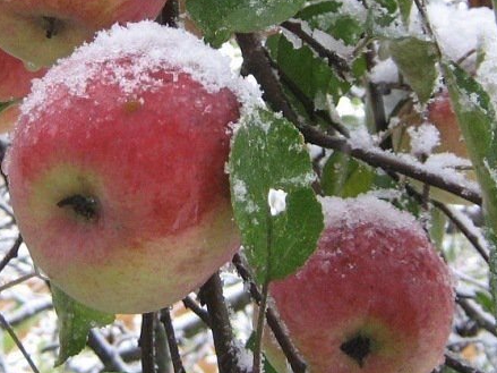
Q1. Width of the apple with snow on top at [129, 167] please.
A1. 3.0 inches

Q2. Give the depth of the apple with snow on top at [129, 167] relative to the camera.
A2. 13.2 inches

